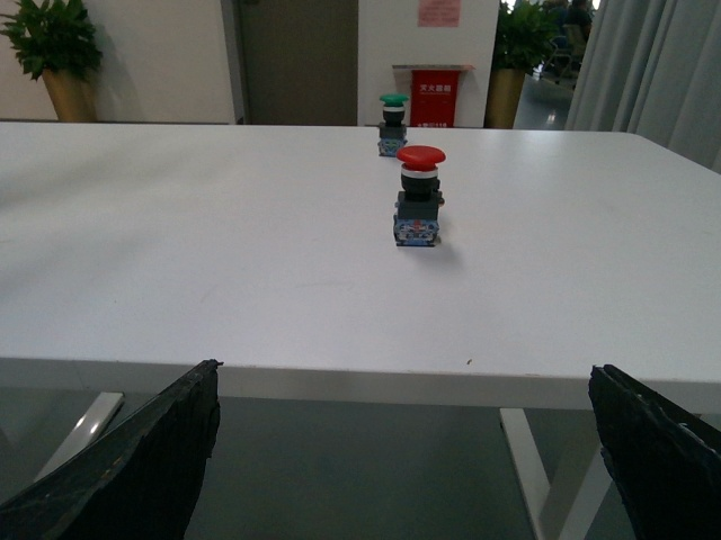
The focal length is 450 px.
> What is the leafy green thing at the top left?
It is a potted plant.
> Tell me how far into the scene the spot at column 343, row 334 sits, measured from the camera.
The spot at column 343, row 334 has a depth from the camera of 27.9cm.
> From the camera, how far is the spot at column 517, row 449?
Along the camera's viewing axis, the spot at column 517, row 449 is 99.5cm out.
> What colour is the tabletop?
The tabletop is white.
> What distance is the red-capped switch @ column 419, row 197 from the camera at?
Judging by eye, the red-capped switch @ column 419, row 197 is 35.3cm from the camera.
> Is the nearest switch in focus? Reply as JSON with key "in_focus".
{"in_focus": true}
